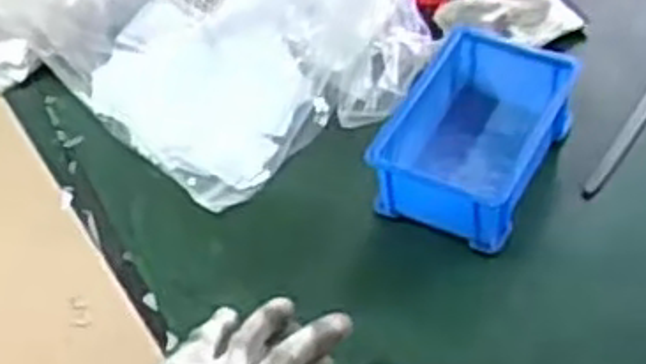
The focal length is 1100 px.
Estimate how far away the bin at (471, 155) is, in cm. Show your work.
Endpoints: (519, 45), (419, 224)
True span: about 13.7 cm
Span in the image = sqrt((519 - 419)^2 + (224 - 45)^2) = 205 px
Depth = focal length * true span / span in the image = 1100 * 13.7 / 205 = 73.5 cm
